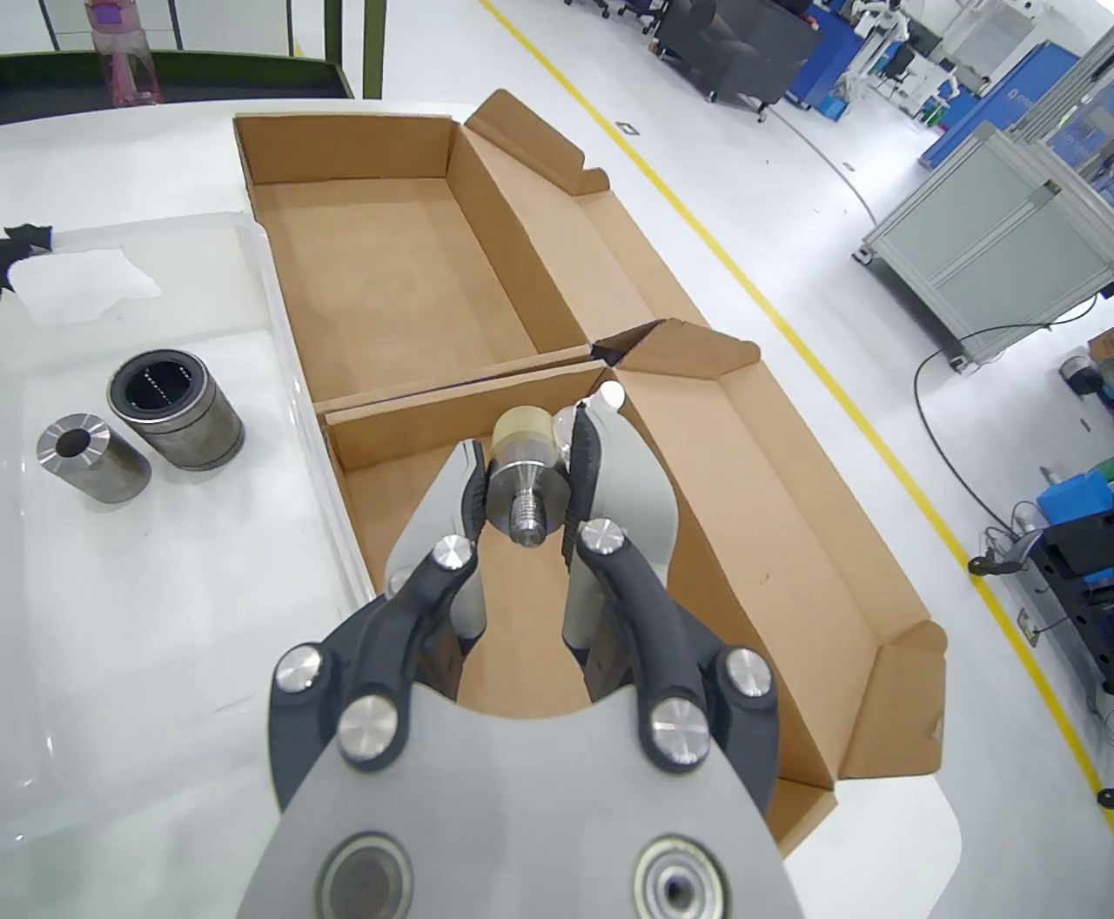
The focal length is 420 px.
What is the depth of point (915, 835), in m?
0.300
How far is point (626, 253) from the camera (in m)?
0.559
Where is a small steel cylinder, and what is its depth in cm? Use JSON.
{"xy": [187, 432], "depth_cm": 24.0}
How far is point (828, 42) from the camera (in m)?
3.176
